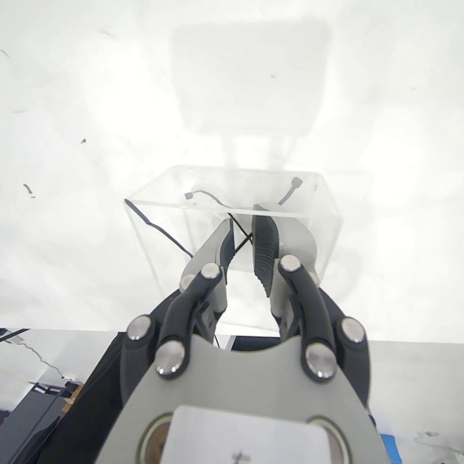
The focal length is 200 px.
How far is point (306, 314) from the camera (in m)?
0.068
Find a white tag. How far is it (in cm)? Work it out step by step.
Location: (203, 437)
Edge pixels: (167, 436), (327, 436)
Size in the image = 327 − 167 = 160 px
Real size ≈ 3.6 cm
Distance from the camera = focal length × real size / size in the image = 200 × 3.6 / 160 = 4.5 cm
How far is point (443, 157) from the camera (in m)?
0.097
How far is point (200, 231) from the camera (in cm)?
14.7
